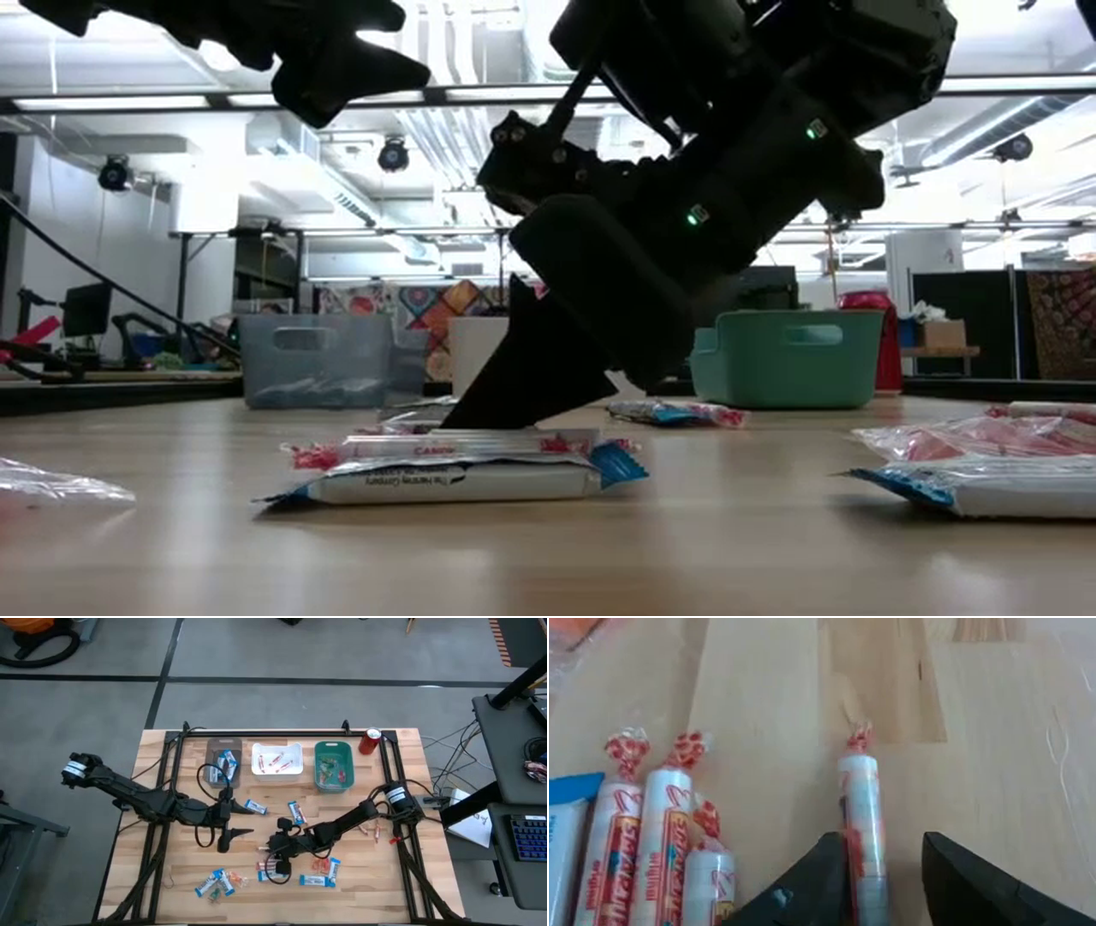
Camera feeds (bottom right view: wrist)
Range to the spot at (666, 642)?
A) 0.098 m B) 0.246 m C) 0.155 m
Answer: C
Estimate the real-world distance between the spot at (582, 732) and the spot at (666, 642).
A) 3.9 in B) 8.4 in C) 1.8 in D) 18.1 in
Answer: C
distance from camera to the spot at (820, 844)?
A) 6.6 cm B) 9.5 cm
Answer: B
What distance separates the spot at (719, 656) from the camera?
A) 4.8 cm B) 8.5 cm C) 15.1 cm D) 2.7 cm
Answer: C
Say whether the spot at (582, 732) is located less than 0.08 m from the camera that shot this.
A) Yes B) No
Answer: B
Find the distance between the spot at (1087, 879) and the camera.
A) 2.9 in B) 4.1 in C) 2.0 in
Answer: B
